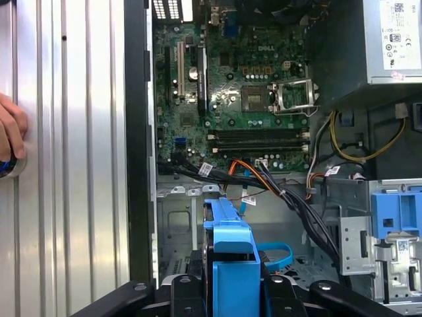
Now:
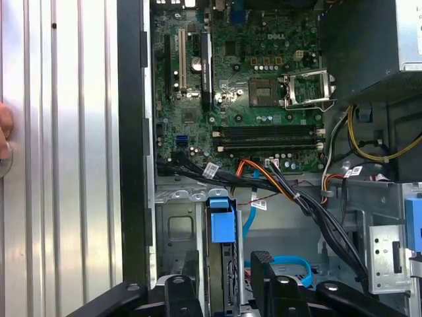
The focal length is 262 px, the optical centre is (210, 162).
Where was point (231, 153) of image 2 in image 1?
[225, 154]
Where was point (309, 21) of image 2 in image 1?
[296, 34]
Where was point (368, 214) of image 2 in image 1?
[344, 209]
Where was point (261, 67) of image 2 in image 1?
[252, 76]
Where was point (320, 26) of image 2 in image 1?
[306, 39]
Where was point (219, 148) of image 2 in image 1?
[214, 150]
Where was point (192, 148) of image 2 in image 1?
[189, 150]
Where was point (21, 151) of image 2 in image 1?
[34, 151]
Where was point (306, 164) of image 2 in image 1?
[293, 164]
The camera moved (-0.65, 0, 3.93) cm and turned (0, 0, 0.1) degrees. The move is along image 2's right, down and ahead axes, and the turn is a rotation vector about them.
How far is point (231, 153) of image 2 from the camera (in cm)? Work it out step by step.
Same point in image 1: (225, 154)
Lens distortion: small
With the camera's turn undone = (225, 154) rotated by (0, 0, -0.1) degrees = (225, 154)
Disparity in x = 225 - 231 = -6 px, too small to triangulate
Depth ≈ 37.2 cm
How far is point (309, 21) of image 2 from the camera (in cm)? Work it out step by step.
Same point in image 1: (296, 34)
Lens distortion: small
With the camera's turn undone = (296, 34) rotated by (0, 0, -0.1) degrees = (296, 34)
Disparity in x = 296 - 309 = -13 px
Pixels from centre = 296 - 210 = 86 px
Depth = (focal length × move right - pixels from centre × move ahead) / disparity = (262 × (-0.65) - 86 × 3.93) / (-13) = (-170.3 - 337.98) / (-13) = -508.28 / (-13) = 39.1 cm
